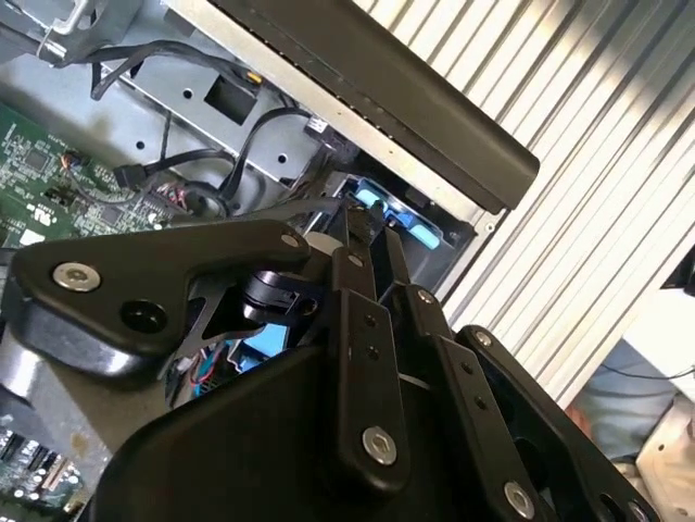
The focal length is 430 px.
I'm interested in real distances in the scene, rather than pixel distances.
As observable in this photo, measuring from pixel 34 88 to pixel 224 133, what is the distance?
166 millimetres

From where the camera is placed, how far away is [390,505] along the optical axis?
63 millimetres

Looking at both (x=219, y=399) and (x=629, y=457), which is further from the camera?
(x=629, y=457)

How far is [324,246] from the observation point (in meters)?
0.12

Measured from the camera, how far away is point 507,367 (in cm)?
10.8

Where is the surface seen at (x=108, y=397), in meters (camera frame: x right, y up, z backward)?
(-0.035, -0.020, -0.063)

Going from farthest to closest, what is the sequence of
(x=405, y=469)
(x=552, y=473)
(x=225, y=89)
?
(x=225, y=89) > (x=552, y=473) > (x=405, y=469)

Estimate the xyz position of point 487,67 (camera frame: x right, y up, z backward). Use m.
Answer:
(0.117, 0.160, -0.355)

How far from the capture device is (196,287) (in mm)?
86

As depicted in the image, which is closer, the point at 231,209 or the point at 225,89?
the point at 225,89

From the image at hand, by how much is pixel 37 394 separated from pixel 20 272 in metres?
0.02

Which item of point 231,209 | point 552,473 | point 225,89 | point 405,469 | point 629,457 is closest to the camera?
point 405,469

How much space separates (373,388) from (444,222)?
6.02 inches

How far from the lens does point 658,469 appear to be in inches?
25.40

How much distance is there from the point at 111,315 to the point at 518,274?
394 mm

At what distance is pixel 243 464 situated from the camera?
0.197 ft

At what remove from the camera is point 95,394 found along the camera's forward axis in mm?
63

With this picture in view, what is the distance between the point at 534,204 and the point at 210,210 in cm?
28.4

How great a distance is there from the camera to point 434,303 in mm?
123

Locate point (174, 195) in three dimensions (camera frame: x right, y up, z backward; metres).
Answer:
(-0.126, 0.047, -0.313)

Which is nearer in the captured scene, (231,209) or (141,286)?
(141,286)

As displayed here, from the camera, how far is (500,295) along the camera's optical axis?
1.336 ft
